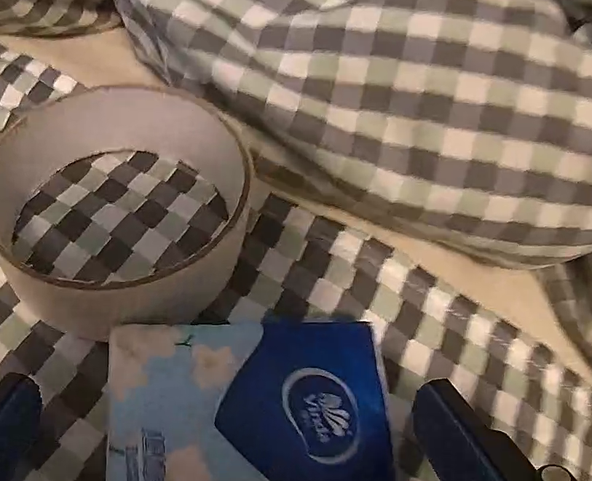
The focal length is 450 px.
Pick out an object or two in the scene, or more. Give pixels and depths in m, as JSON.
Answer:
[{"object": "blue tissue pack", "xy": [247, 426], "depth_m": 0.100}, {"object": "white tape roll", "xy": [114, 204], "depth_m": 0.145}]

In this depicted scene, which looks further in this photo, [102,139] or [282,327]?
[102,139]

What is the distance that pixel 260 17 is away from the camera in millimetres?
145

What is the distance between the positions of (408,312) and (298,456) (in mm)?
66

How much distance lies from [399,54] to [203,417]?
0.12m

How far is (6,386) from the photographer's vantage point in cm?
8.6

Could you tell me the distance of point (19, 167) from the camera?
0.416 feet

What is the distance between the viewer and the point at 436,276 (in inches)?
6.02

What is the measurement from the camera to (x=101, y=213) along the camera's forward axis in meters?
0.14

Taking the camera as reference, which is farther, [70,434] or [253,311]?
[253,311]

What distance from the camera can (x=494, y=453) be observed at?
0.08m

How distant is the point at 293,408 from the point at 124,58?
188 millimetres

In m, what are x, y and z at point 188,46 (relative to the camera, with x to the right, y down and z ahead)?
(-0.033, -0.064, 0.135)

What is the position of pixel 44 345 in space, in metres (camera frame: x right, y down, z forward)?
(-0.072, 0.031, 0.113)

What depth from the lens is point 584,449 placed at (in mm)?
132

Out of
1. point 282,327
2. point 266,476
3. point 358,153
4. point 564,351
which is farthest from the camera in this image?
point 564,351

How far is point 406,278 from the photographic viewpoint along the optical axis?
0.497ft

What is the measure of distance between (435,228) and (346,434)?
0.08 metres
